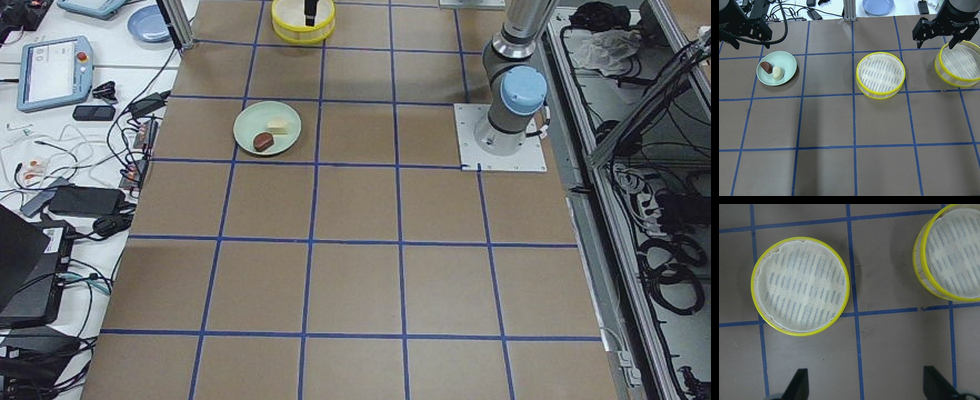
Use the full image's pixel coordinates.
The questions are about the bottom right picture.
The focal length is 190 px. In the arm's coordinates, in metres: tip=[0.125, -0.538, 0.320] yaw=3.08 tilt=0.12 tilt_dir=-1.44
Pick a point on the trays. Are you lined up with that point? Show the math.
Trays: at (801, 286)
Spot straight below the gripper: (858, 328)
Offset right in the picture ≈ -0.134 m
Offset up in the picture ≈ 0.106 m
Picture right, in the arm's axes = (cos(yaw), sin(yaw)) = (cos(3.08), sin(3.08)) = (-0.998, 0.062)
Picture up, in the arm's axes = (-sin(yaw), cos(yaw)) = (-0.062, -0.998)
Move = offset right × picture right + offset up × picture up = -0.134 × (-0.998, 0.062) + 0.106 × (-0.062, -0.998) = (0.127, -0.114) m
Target = tip + move = (0.125, -0.538) + (0.127, -0.114) = (0.252, -0.652) m
Length of the move = √(0.127² + (-0.114)²) = 0.171 m
Lined up (within 0.02 m)? 0.171 ≥ 0.02, so no
